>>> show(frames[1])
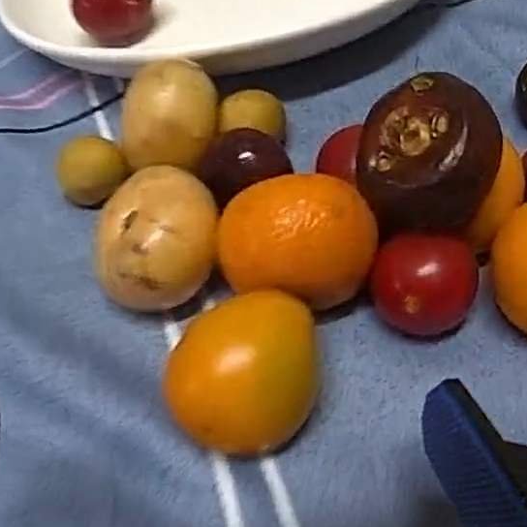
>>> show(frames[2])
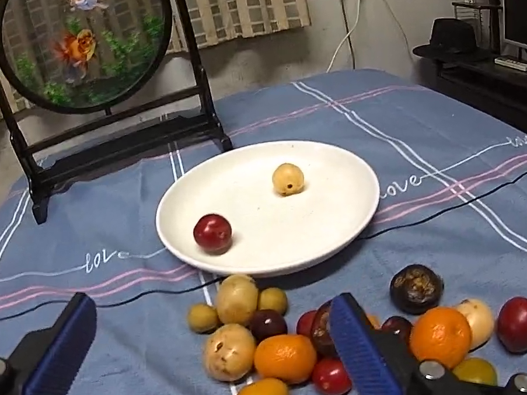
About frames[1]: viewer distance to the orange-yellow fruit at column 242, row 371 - 13.2 cm
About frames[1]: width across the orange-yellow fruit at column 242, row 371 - 3.8 cm
